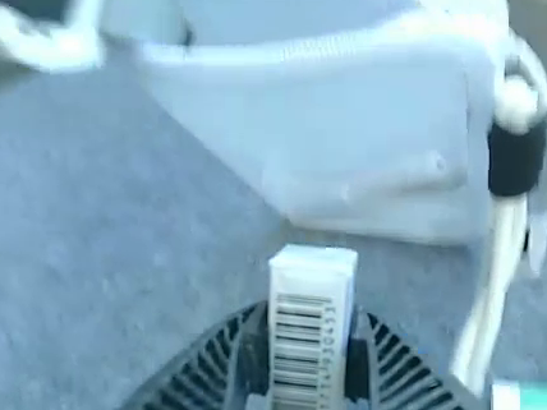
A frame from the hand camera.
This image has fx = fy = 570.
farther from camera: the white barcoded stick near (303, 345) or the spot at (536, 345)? The spot at (536, 345)
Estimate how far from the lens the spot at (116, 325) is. 34.6cm
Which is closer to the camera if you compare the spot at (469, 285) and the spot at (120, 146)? The spot at (469, 285)
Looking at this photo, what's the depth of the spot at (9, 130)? 52.9cm
